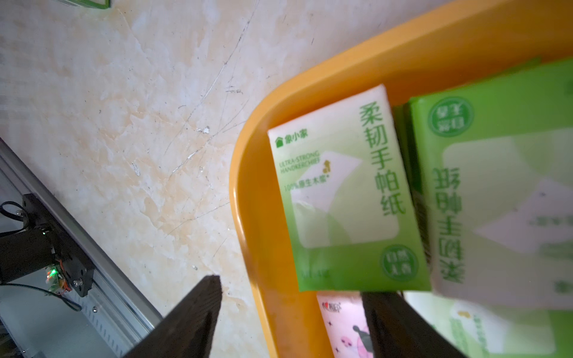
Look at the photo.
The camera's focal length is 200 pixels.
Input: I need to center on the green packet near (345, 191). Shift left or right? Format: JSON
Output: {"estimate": "right"}
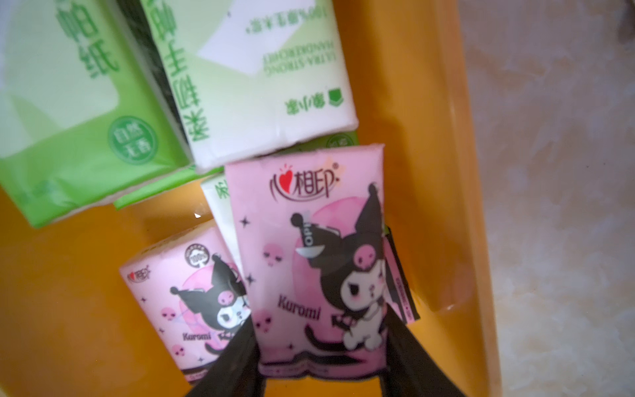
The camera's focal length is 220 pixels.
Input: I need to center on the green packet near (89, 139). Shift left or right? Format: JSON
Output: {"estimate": "left"}
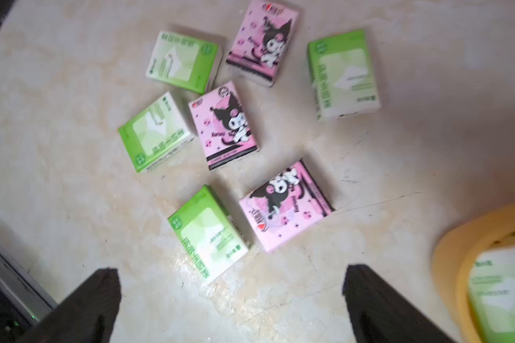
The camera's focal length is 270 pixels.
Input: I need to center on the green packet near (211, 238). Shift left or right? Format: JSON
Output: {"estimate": "left"}
